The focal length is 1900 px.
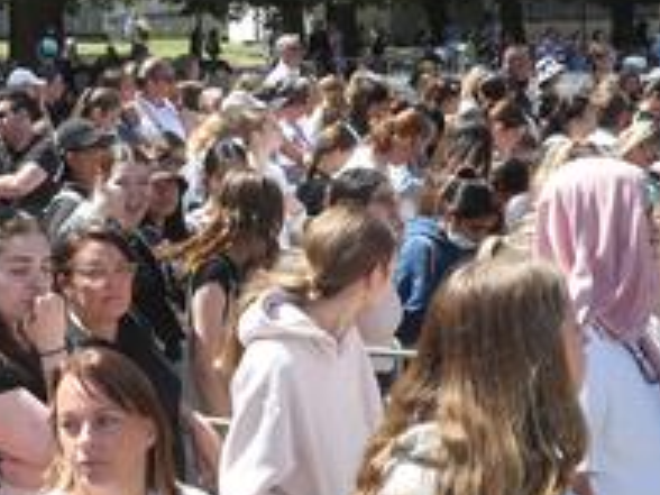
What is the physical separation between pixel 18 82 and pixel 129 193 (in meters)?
7.66

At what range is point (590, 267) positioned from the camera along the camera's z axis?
4528 mm

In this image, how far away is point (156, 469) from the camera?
351 cm

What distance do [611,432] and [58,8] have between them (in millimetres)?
36424

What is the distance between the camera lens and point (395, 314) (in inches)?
291

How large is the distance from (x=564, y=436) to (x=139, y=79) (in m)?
13.1

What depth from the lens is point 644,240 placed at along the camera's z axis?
14.9 feet

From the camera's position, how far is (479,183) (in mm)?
7886

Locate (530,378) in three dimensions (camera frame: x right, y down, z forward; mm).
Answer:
(345, 230, 3377)

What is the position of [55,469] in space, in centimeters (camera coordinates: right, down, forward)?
(-52, 43, 361)

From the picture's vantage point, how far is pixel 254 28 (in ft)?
257

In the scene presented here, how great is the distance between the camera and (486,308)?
342 centimetres

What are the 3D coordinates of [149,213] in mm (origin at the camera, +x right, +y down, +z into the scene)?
(-800, -151, 8464)

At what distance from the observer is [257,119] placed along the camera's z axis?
37.5ft

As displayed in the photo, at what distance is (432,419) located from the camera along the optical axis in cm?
352
